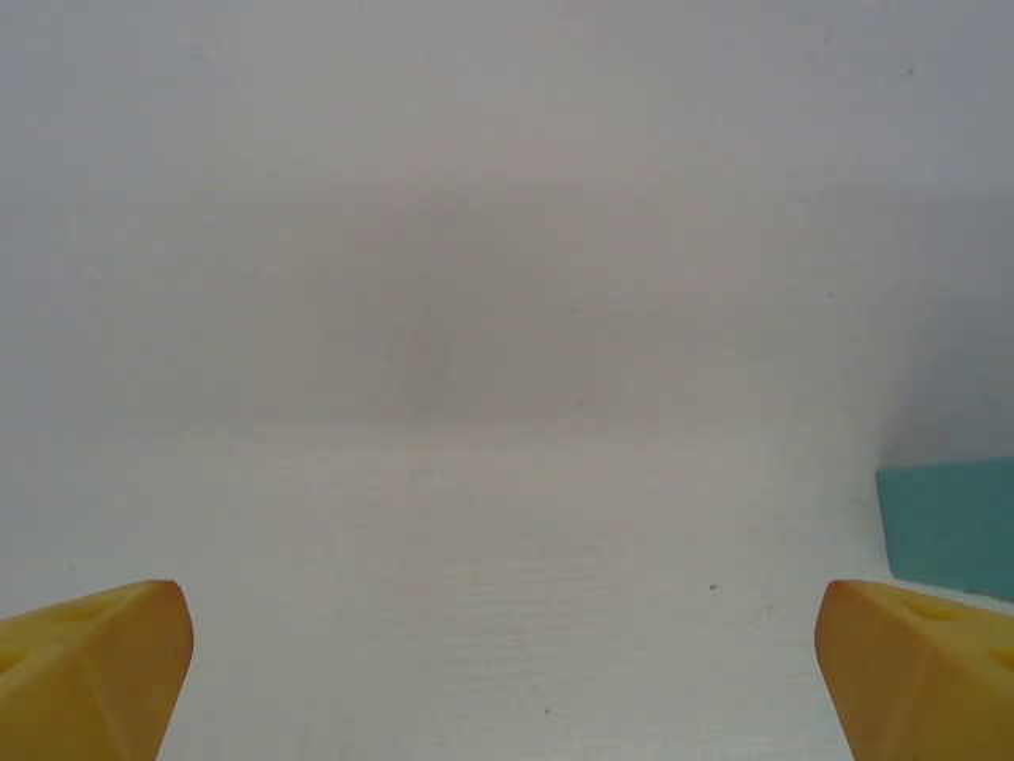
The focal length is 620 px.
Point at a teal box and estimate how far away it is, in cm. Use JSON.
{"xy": [948, 514], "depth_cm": 20.1}
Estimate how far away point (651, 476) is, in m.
0.234
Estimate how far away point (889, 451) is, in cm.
23.9
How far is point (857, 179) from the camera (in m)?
0.262
